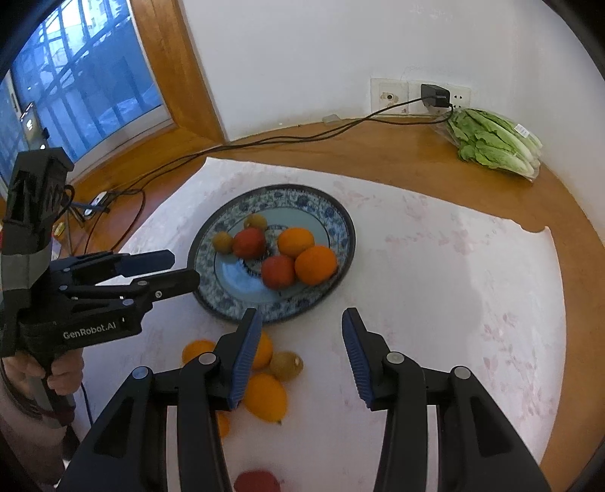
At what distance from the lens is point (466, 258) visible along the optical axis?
19.8 centimetres

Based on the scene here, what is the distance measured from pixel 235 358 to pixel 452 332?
175 millimetres

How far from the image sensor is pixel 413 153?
13.20 inches

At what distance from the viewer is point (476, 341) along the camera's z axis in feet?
0.486

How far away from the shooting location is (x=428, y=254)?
210 millimetres

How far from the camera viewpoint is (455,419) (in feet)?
0.149

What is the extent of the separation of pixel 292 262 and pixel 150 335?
0.576 ft

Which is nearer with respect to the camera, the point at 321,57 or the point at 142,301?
the point at 142,301

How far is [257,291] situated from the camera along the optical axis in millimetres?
213

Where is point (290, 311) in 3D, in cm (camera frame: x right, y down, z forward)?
(-1.0, 4.6, 18.5)

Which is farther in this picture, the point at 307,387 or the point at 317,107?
the point at 317,107

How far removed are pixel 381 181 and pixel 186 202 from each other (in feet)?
0.967

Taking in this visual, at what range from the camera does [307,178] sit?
0.321 m

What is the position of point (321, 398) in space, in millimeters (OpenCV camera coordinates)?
(15, 109, 153)

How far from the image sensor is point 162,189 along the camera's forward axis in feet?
1.315

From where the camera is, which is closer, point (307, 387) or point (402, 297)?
point (307, 387)

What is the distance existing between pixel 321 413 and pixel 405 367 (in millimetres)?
113

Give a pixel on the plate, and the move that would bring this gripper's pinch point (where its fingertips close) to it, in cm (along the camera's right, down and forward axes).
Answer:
(342, 218), offset (4.0, -7.3, 10.4)
